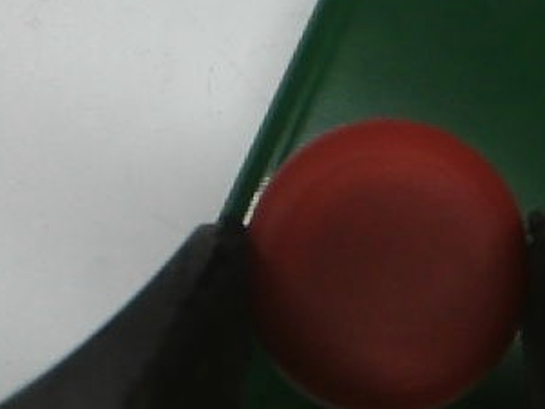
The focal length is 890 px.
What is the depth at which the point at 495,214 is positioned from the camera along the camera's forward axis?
12.1 centimetres

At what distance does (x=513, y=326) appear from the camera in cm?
12.3

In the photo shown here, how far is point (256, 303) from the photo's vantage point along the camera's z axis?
12.5 cm

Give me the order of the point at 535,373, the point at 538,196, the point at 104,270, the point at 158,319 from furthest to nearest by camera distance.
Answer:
1. the point at 104,270
2. the point at 538,196
3. the point at 535,373
4. the point at 158,319

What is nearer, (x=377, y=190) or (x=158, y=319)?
(x=158, y=319)

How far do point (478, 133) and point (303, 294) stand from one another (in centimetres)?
9.7

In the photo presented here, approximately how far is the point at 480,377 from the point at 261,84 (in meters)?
0.166

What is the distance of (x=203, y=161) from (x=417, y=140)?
0.511ft

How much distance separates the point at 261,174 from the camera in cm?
20.8

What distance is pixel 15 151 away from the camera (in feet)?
0.904

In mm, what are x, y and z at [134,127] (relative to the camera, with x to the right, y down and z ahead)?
(-41, -23, 275)

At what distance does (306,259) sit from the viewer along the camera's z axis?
0.401ft

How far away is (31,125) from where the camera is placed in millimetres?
276

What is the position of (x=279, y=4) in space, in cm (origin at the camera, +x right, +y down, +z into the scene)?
(0.2, -6.2, 27.5)

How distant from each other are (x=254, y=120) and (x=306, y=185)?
6.03 inches

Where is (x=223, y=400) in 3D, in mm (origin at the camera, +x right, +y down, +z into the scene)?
(-6, 23, 113)

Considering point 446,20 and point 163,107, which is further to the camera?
point 163,107

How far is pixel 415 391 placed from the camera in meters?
0.121

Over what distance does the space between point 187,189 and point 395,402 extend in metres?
0.161

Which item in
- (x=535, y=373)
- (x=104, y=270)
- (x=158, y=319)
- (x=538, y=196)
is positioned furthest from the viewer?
(x=104, y=270)

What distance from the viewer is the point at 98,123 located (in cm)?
27.5

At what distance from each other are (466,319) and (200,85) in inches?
6.70

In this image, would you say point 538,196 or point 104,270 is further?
point 104,270
